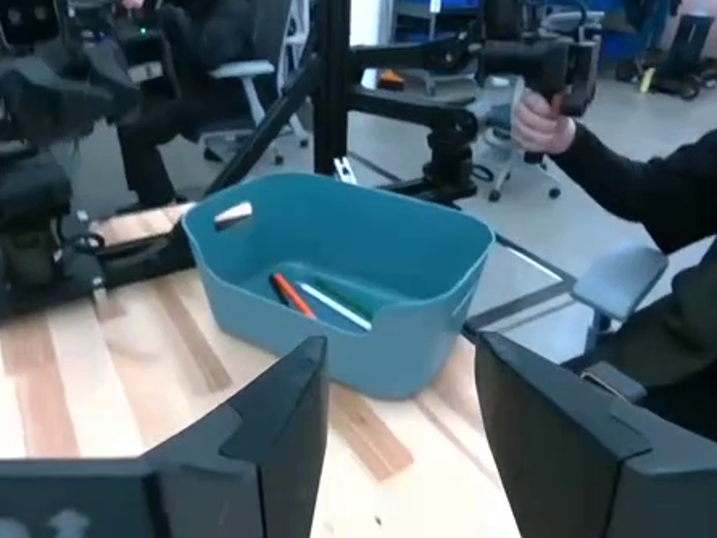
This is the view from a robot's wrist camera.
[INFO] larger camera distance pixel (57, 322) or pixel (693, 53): pixel (693, 53)
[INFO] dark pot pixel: No dark pot visible
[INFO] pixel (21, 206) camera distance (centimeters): 49.4
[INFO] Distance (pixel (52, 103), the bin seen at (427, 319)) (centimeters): 31.1
